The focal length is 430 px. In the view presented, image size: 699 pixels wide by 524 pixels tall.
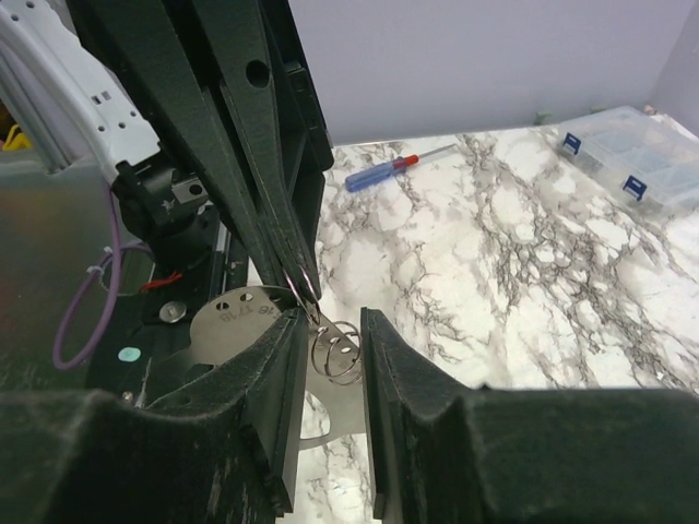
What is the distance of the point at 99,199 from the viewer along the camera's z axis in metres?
0.636

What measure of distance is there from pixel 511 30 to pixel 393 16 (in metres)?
0.190

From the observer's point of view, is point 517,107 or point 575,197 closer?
point 575,197

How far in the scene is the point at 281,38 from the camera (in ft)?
0.575

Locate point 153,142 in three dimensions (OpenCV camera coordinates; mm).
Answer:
(-199, -122, 423)

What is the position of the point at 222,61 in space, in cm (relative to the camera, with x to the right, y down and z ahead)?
(-4.4, -6.9, 14.4)

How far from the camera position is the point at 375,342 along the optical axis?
10.9 centimetres

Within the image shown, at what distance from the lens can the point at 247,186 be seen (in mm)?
151

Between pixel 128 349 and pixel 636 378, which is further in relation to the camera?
pixel 128 349

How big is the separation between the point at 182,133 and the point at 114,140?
1.045ft

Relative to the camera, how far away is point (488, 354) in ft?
1.392

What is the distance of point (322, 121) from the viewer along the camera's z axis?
199mm

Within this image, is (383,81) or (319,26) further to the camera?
(383,81)

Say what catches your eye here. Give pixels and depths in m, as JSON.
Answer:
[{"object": "screwdriver", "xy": [384, 171], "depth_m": 0.630}, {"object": "box", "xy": [628, 158], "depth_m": 0.569}]

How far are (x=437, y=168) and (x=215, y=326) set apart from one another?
0.557m

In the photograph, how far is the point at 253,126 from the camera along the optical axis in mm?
148

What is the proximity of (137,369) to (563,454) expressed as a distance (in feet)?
1.550

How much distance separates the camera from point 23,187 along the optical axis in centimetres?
66.6
